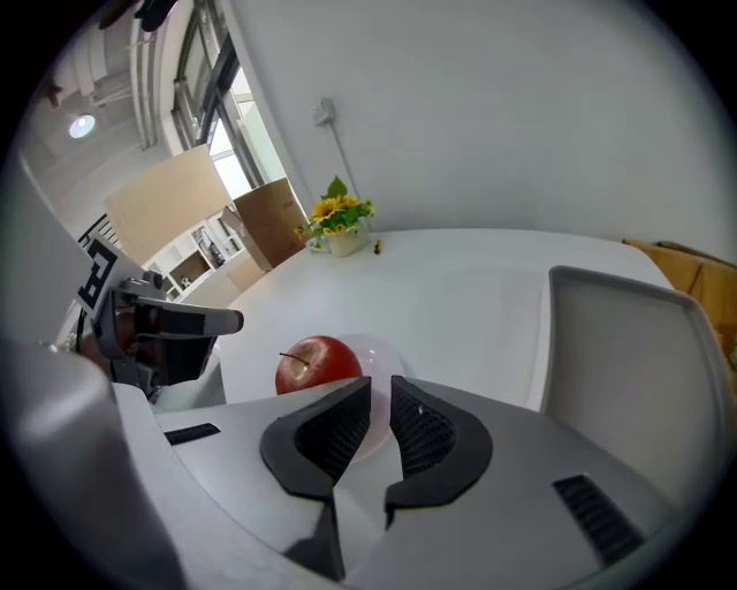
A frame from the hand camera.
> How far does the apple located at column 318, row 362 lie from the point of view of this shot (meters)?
The depth is 0.126m.
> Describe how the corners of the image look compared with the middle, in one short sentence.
The corners are black, while the middle is brightly lit.
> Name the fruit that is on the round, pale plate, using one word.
Apple
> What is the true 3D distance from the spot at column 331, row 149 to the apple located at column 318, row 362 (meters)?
Roughly 0.764m in a straight line.
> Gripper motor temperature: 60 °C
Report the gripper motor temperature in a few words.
60 °C
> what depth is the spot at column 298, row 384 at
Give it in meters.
Looks like 0.125m.
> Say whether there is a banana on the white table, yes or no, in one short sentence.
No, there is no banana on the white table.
